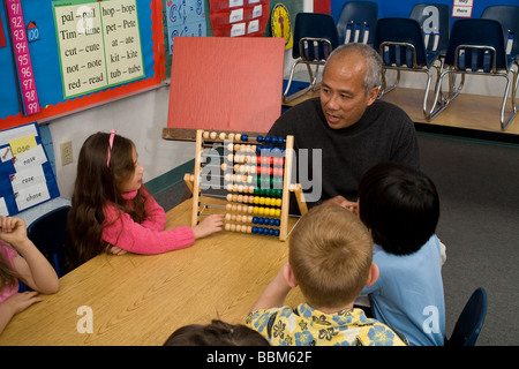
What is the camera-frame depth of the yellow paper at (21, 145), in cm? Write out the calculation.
Edges: (10, 149), (36, 140)
Real size across the line of sight ≈ 13.7 cm
Apparent size = sqrt((36 - 10)^2 + (149 - 140)^2) = 28 px
Focal length ≈ 510 px
Distance = focal length * real size / apparent size = 510 * 13.7 / 28 = 249.5 cm
